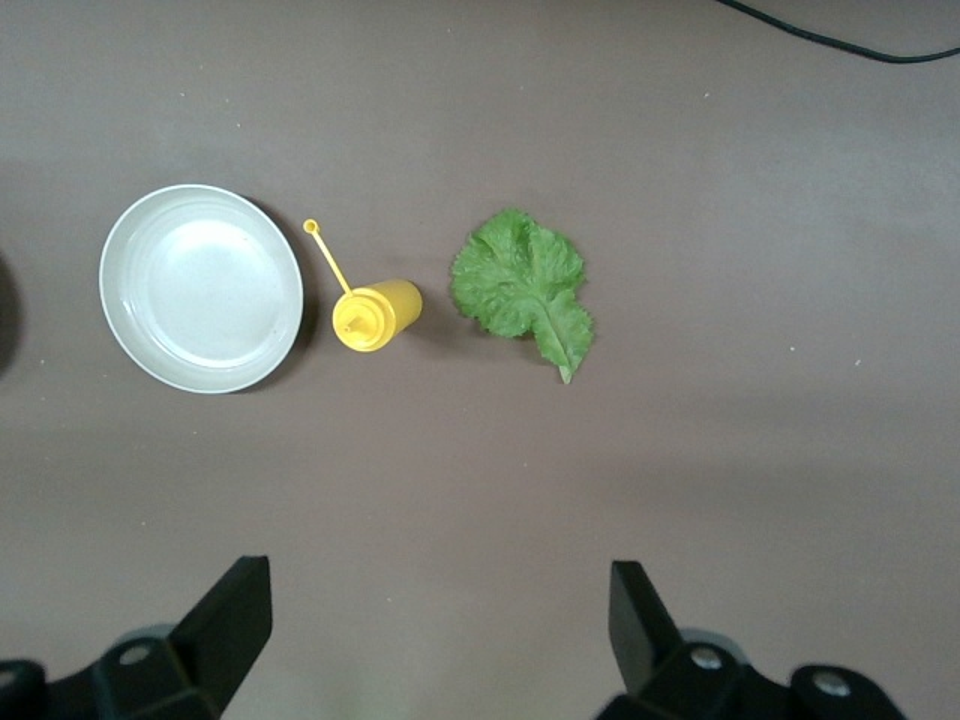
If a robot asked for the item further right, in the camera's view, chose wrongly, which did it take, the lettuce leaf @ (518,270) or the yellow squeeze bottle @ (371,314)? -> the yellow squeeze bottle
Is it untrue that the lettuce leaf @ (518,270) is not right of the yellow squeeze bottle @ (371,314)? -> yes
